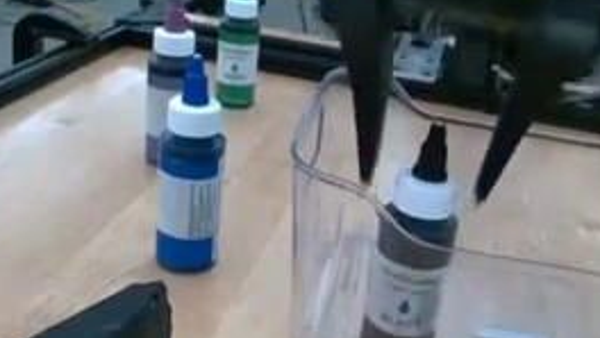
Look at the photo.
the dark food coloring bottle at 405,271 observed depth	31.5 cm
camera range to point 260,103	67.1 cm
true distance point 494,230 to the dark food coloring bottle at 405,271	20.5 cm
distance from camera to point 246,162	55.2 cm
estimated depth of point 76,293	38.3 cm
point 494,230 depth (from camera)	50.1 cm
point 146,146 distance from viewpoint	53.9 cm
